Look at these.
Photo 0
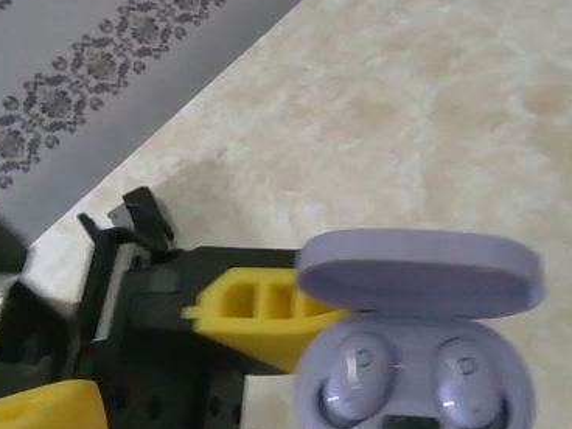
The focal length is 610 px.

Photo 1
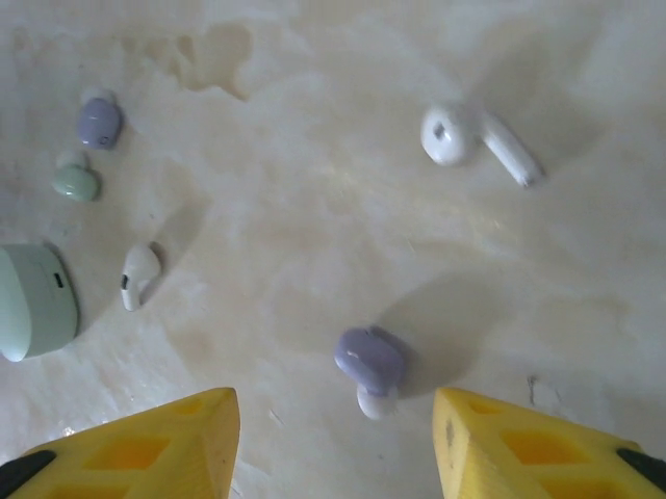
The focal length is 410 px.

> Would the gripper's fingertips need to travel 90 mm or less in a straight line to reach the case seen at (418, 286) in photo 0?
Yes
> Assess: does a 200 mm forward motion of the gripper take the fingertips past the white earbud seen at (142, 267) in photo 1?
Yes
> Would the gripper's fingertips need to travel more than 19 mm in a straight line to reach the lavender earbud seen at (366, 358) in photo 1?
Yes
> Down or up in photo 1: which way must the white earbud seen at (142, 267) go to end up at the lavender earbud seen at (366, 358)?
Down
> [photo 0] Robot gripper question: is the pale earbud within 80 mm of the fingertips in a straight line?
Yes
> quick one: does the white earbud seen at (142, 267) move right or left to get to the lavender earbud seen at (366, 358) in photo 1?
Right
